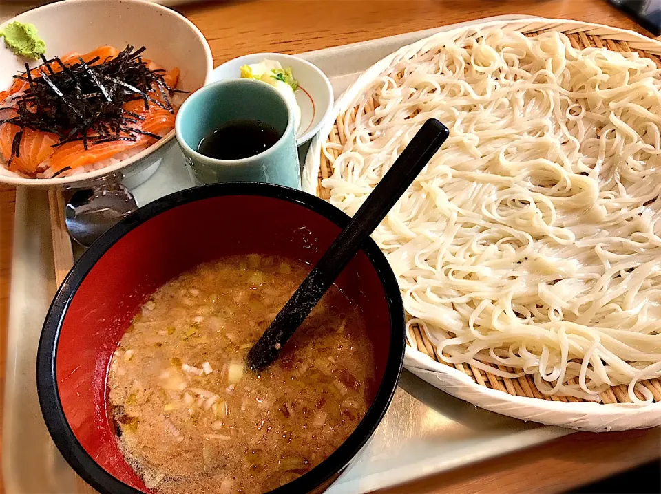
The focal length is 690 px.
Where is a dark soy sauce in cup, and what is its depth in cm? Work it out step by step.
Position in the image: (238, 140)
Endpoints: (197, 148), (279, 132)
Size in the image = √((279 - 197)² + (148 - 132)²) = 84 px
Physical size ≈ 4.5 cm
Distance from the camera = focal length · physical size / size in the image = 690 · 4.5 / 84 = 37.0 cm
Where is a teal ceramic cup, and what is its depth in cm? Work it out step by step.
Position in the image: (232, 109)
Endpoints: (181, 105), (298, 163)
Size in the image = √((298 - 181)² + (163 - 105)²) = 131 px
Physical size ≈ 7.0 cm
Distance from the camera = focal length · physical size / size in the image = 690 · 7.0 / 131 = 36.9 cm
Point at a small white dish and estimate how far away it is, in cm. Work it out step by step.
Position in the image: (304, 94)
Endpoints: (238, 57), (330, 109)
Size in the image = √((330 - 238)² + (109 - 57)²) = 106 px
Physical size ≈ 7.2 cm
Distance from the camera = focal length · physical size / size in the image = 690 · 7.2 / 106 = 46.9 cm
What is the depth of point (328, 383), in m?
0.325
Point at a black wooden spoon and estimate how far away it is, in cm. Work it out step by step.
Position in the image: (349, 242)
Endpoints: (252, 368), (440, 122)
Size in the image = √((440 - 252)² + (368 - 122)²) = 310 px
Physical size ≈ 13.7 cm
Distance from the camera = focal length · physical size / size in the image = 690 · 13.7 / 310 = 30.5 cm
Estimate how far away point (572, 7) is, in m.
0.546
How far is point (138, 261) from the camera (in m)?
0.344
